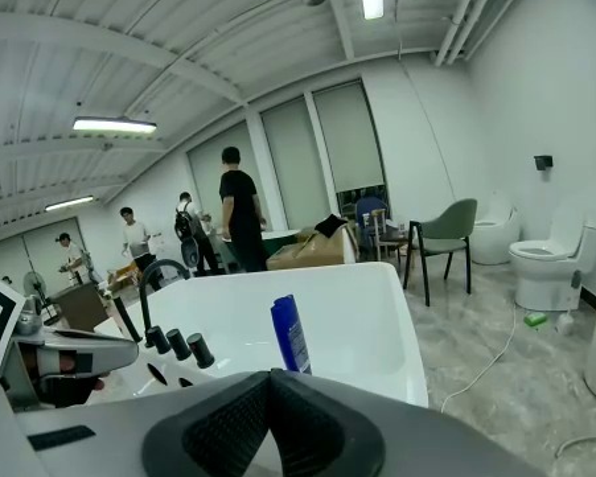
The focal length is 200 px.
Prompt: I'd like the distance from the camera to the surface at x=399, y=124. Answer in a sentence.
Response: Relative to the camera, the surface at x=399, y=124 sits at a depth of 251.1cm.

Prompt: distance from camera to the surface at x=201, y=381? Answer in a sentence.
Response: Along the camera's viewing axis, the surface at x=201, y=381 is 39.3cm out.

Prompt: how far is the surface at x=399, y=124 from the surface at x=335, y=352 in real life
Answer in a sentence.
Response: The direct distance between the surface at x=335, y=352 and the surface at x=399, y=124 works out to 292.3cm.

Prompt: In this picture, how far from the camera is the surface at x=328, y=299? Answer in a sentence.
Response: Relative to the camera, the surface at x=328, y=299 sits at a depth of 94.0cm.

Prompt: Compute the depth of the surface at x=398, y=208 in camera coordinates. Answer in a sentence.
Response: Along the camera's viewing axis, the surface at x=398, y=208 is 273.4cm out.

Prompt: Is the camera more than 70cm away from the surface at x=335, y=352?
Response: Yes.

